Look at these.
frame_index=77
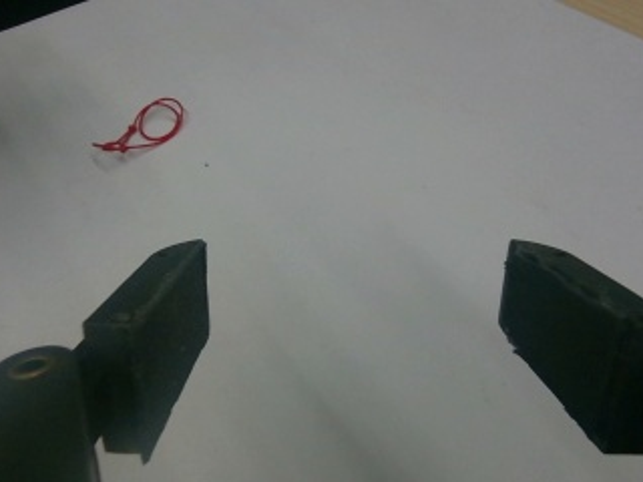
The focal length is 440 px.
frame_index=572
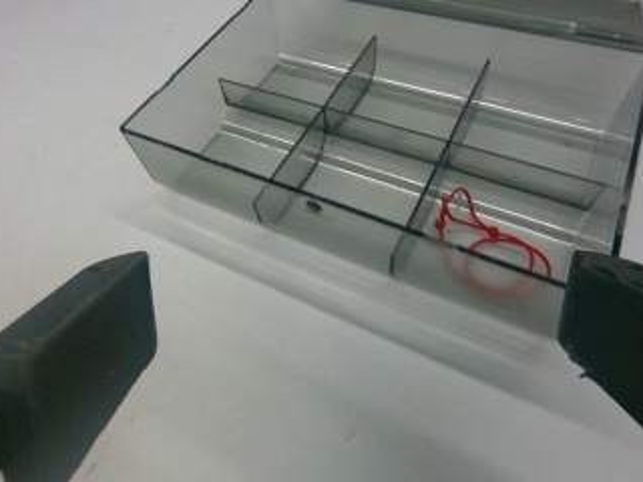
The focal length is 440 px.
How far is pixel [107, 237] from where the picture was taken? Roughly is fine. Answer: around 20 cm
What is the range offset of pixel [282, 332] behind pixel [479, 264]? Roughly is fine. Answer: around 4 cm
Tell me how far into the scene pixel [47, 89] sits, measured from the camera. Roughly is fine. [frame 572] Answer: around 28 cm
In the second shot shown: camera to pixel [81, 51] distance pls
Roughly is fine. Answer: around 30 cm
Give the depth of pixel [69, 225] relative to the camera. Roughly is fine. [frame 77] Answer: around 21 cm
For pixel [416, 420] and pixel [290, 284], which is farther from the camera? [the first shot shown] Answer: pixel [290, 284]
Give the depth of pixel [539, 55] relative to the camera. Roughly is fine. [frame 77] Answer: around 29 cm
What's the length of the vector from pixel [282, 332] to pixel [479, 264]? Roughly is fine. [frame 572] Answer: around 8 cm
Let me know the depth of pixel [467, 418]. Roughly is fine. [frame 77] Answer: around 16 cm
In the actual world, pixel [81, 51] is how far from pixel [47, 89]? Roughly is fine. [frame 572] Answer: around 4 cm
